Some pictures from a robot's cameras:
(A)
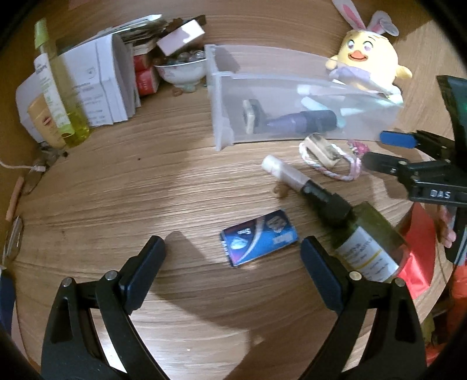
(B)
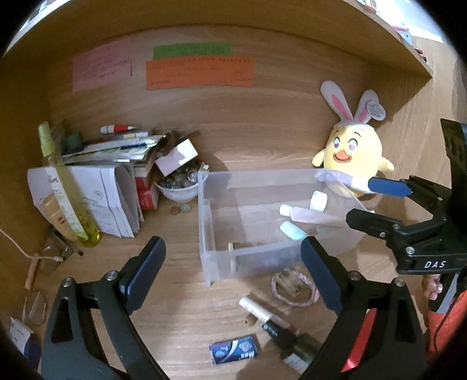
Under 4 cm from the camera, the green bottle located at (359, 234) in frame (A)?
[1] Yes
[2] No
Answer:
2
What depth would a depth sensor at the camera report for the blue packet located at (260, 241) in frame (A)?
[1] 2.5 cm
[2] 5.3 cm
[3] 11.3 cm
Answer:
3
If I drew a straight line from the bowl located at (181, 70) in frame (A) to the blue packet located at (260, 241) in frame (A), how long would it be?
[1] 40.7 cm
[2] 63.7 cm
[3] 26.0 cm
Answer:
3
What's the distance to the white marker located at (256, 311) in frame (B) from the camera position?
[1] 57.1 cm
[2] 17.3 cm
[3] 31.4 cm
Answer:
2
